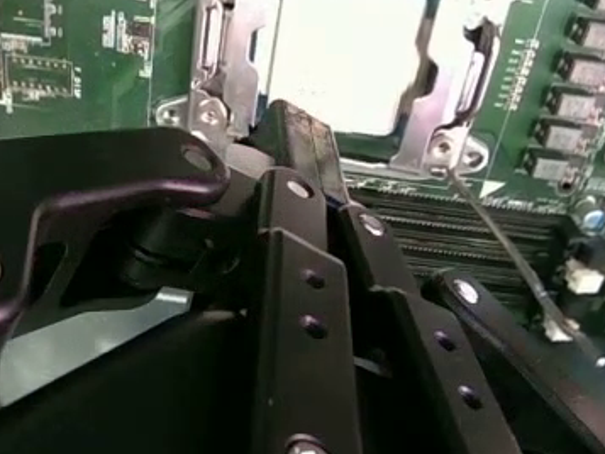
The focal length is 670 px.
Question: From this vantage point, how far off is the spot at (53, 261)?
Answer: Its depth is about 95 mm.

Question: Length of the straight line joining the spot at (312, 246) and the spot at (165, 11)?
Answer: Best guess: 111 mm.

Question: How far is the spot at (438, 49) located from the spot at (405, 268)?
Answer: 83 mm

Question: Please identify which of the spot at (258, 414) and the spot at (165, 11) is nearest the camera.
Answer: The closer one is the spot at (258, 414).

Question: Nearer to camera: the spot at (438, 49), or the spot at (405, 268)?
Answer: The closer one is the spot at (405, 268).

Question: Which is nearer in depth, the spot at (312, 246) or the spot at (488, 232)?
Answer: The spot at (312, 246), I think.

